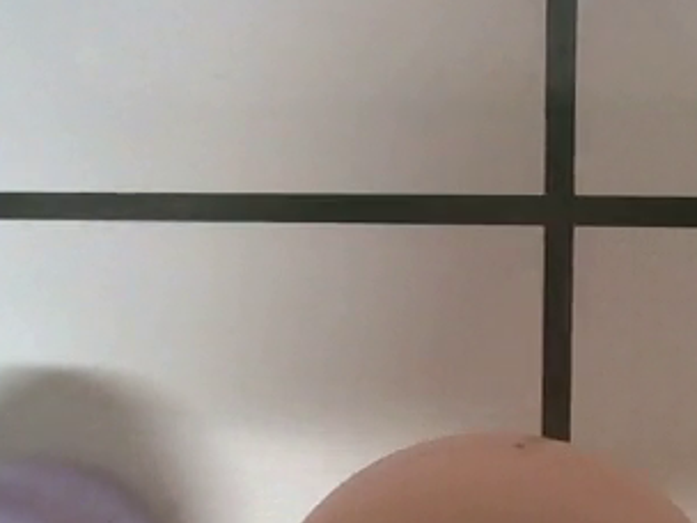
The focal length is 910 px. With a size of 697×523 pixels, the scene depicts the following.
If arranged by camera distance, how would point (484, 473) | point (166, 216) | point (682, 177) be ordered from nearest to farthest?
point (484, 473), point (682, 177), point (166, 216)

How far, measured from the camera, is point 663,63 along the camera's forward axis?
0.111 meters

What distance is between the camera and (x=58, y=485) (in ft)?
0.414

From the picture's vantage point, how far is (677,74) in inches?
4.35

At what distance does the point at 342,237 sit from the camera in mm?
125

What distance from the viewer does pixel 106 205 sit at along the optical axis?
0.443 feet

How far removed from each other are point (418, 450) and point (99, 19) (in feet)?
0.264

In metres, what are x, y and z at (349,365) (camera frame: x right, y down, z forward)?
(0.000, 0.014, 0.126)

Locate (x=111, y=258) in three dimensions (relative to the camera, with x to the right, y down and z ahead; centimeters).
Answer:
(-3.3, 0.0, 13.6)

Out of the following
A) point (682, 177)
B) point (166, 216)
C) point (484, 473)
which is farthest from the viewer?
point (166, 216)

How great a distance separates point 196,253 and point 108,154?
0.019 metres

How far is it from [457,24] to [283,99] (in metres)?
0.026

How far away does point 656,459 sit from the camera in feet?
0.376

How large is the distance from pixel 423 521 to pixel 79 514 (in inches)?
2.37

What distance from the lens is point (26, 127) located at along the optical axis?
138mm

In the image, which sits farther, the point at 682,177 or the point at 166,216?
the point at 166,216

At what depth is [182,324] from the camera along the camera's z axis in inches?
5.24

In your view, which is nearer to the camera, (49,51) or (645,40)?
(645,40)

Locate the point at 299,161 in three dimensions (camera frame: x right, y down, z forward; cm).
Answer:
(-0.6, -1.4, 12.6)

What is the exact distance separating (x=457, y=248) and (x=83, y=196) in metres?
0.055

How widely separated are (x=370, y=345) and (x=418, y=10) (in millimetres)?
45

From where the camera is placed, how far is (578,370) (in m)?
0.117

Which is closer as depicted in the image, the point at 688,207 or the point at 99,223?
the point at 688,207
